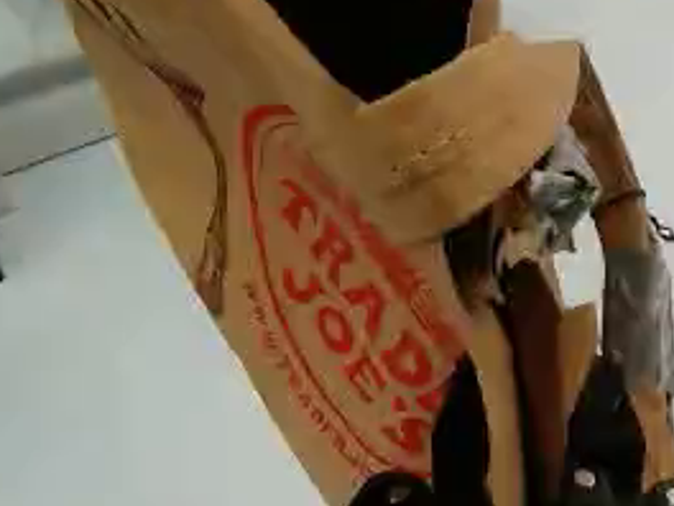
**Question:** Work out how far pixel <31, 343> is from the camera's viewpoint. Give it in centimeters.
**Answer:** 162.7 centimeters

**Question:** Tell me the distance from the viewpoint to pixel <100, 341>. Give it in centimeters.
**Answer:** 158.5 centimeters

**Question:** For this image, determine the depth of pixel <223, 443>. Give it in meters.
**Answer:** 1.296 meters

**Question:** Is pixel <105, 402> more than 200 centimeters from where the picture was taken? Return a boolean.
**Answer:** False

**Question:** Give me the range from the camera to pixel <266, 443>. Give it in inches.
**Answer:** 49.7 inches

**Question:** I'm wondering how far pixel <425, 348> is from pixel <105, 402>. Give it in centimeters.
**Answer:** 133.1 centimeters

